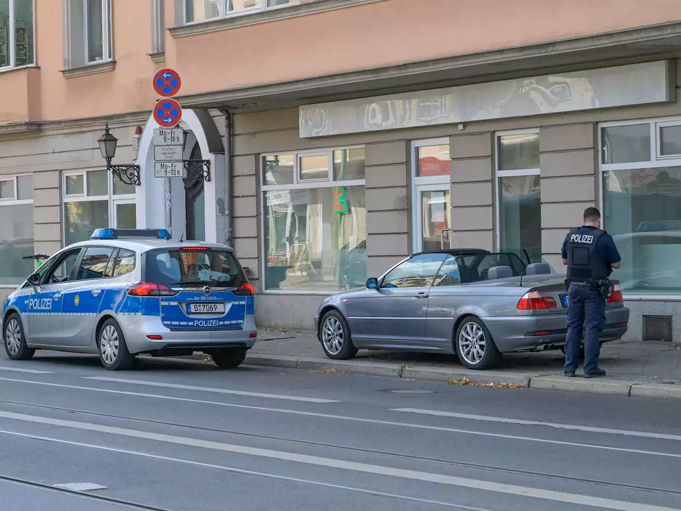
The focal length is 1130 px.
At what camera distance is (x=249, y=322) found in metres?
14.5

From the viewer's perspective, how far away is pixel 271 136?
20.9m

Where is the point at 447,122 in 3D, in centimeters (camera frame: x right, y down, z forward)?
(170, -212, 1790)

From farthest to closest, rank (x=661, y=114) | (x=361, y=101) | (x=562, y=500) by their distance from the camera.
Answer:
(x=361, y=101)
(x=661, y=114)
(x=562, y=500)

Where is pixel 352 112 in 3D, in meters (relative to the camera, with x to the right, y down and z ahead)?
(0.21, -2.45, 19.31)

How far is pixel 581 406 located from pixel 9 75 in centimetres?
1918

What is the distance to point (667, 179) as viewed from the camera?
15.9 m

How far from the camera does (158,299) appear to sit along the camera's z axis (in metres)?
13.9

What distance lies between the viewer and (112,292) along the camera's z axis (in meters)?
14.2

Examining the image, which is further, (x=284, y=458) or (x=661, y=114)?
(x=661, y=114)

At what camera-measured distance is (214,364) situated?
15576 millimetres

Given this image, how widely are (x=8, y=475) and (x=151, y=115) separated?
16.4 meters

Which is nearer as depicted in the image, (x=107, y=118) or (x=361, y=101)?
(x=361, y=101)

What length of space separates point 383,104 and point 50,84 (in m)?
9.84

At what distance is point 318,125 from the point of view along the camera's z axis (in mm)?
19798

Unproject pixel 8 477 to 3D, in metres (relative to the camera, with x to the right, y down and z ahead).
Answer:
(-2.09, 1.40, 7.11)

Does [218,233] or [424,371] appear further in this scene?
[218,233]

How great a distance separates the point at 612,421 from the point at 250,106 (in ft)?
41.4

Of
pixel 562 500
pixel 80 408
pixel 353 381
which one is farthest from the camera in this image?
pixel 353 381

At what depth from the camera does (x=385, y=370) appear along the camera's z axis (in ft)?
45.3

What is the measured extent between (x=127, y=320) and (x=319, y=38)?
262 inches

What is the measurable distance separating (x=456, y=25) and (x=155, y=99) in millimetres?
8439

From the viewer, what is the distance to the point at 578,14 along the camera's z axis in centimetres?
1513
